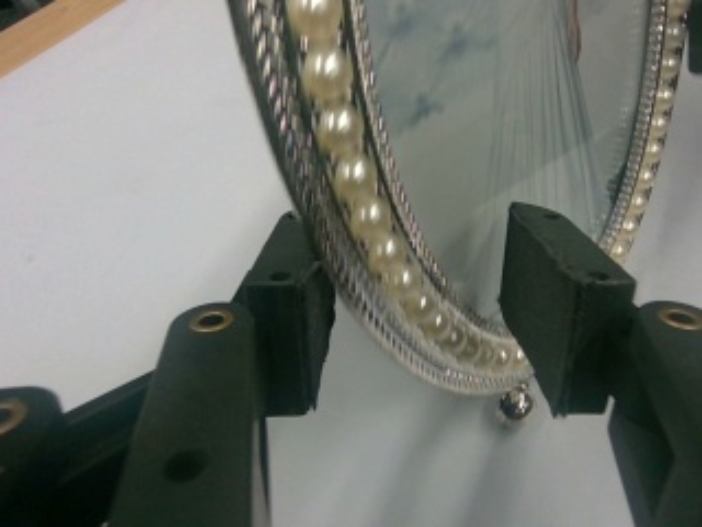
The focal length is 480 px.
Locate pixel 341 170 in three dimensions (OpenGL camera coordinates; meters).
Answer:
(-0.001, 0.015, -0.076)

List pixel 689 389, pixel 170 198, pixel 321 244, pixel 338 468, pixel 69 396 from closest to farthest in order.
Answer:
pixel 689 389 < pixel 321 244 < pixel 338 468 < pixel 69 396 < pixel 170 198

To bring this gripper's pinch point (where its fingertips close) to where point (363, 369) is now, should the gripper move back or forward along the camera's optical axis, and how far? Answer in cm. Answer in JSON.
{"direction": "forward", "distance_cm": 5.2}

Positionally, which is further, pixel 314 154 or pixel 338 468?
pixel 338 468

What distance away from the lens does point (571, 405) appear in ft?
0.268

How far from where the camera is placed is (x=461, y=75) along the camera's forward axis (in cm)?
9.6

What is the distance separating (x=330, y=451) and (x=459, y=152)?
9.6cm

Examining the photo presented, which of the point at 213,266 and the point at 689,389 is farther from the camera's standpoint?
the point at 213,266

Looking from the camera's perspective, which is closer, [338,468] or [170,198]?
[338,468]

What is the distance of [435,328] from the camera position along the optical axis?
0.090 m

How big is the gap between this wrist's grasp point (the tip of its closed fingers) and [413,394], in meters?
0.065

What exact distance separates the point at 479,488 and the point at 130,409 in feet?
0.330

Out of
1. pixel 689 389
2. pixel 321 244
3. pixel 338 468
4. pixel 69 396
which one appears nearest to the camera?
pixel 689 389

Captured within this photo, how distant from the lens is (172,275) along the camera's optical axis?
0.631 feet

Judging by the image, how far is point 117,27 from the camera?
328mm

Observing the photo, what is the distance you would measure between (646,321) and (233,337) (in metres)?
0.064

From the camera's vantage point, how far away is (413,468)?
0.453 ft

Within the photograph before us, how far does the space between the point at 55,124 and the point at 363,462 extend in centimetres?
24.2

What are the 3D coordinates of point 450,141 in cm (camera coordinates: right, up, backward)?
(2.1, 2.5, -9.8)

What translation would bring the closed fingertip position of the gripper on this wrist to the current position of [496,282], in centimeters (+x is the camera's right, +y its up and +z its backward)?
(2.2, -0.9, -0.6)

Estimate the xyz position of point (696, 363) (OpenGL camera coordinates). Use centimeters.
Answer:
(4.8, -1.4, -6.1)

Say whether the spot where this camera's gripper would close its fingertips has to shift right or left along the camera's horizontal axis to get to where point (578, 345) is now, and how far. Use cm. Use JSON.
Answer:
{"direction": "right", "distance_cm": 2.4}

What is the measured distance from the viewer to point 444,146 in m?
0.097

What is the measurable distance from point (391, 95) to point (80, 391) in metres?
0.145

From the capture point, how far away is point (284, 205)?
209 millimetres

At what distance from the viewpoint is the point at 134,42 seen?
1.027 ft
